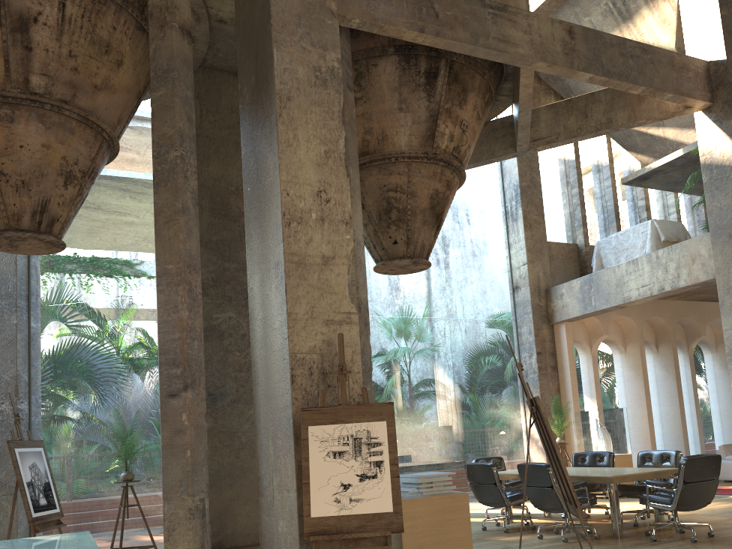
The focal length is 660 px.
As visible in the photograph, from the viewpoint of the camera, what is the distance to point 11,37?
6.76m

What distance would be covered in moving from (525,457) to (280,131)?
44479 millimetres

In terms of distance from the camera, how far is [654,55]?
9428mm

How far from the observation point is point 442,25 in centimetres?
788

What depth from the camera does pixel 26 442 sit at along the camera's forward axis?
7.40 m

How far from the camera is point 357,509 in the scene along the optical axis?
444 centimetres

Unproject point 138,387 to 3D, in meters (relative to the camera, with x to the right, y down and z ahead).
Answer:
(-13.74, 6.79, 39.31)

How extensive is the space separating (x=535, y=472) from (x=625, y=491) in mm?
1591

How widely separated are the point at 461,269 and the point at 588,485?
49068 millimetres

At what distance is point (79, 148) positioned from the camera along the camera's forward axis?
24.1 feet

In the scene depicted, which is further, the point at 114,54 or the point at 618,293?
the point at 618,293

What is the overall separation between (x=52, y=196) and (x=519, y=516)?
6.80m

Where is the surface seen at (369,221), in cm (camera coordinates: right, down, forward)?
(5, -70, 913)

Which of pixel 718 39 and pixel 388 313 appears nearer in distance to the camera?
pixel 718 39

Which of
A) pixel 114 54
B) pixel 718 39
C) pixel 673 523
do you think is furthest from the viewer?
pixel 718 39

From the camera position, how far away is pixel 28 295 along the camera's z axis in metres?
9.65

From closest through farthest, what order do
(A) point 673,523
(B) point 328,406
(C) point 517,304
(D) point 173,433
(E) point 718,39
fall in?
(B) point 328,406, (D) point 173,433, (A) point 673,523, (E) point 718,39, (C) point 517,304

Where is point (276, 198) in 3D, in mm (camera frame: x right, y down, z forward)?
(-740, -619, 5585)

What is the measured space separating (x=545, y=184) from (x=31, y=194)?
5806 centimetres

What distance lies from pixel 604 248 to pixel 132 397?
1337 inches

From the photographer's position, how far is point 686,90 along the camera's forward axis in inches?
376

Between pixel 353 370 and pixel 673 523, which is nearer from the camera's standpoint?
pixel 353 370

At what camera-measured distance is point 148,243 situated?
49246 millimetres
